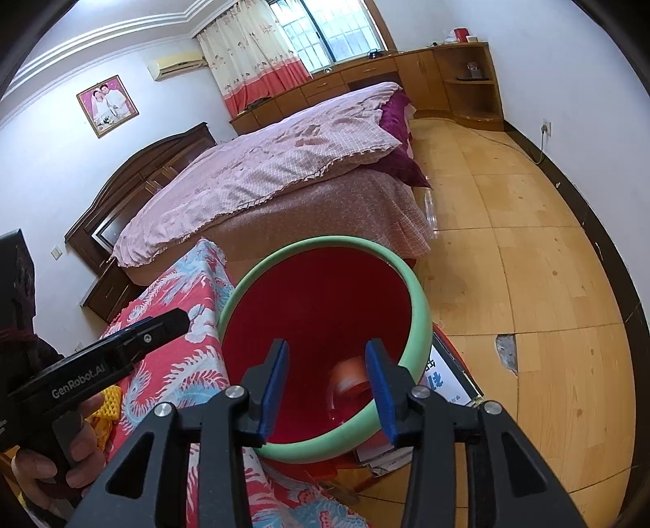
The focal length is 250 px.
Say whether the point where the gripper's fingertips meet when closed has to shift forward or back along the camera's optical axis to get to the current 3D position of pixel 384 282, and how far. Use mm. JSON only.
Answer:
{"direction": "forward", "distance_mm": 146}

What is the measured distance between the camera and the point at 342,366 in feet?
1.338

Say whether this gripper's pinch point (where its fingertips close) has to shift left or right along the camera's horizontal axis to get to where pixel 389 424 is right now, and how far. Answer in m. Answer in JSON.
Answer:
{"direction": "right", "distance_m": 0.020}

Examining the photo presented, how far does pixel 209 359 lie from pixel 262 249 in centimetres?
61.6

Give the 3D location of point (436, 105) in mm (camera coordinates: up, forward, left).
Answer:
(1770, 1853, -1111)

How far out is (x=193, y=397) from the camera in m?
0.185

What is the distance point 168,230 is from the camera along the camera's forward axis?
1007 millimetres

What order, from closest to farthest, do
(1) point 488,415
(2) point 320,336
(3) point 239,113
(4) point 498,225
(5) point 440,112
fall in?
(1) point 488,415 < (2) point 320,336 < (4) point 498,225 < (5) point 440,112 < (3) point 239,113

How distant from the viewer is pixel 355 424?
141 mm

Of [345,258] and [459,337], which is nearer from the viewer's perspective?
[345,258]

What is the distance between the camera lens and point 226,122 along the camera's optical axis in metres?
2.722

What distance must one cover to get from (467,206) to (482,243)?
0.270 m

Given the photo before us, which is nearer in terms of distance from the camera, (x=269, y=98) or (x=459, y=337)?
(x=459, y=337)

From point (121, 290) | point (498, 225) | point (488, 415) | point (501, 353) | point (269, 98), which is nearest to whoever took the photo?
point (488, 415)

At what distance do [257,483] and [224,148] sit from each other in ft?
8.670

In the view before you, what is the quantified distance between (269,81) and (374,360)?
3.496 m

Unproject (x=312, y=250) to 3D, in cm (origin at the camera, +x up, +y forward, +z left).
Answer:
(3.9, 30.5, 1.7)

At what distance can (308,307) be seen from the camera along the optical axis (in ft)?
1.194

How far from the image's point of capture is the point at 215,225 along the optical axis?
812 millimetres

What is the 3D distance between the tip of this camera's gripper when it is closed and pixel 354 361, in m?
0.296

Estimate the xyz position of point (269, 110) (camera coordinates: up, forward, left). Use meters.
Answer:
(2.183, 2.559, 0.717)

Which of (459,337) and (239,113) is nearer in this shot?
(459,337)

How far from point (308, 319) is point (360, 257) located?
5.72 inches

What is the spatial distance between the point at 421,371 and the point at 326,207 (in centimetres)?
54.2

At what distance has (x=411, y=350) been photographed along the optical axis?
0.527 ft

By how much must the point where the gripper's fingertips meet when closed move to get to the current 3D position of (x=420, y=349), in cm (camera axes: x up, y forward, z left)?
(-1.0, 3.2, -6.5)

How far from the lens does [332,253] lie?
29.8cm
